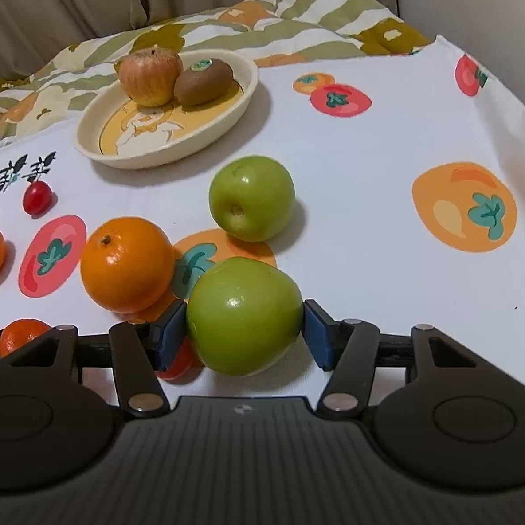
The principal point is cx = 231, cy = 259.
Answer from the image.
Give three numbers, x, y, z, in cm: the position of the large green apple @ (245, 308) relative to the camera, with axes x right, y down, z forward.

(0.2, 2.9, 11.6)

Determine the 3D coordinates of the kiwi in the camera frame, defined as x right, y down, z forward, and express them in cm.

(-3.4, -14.5, 30.0)

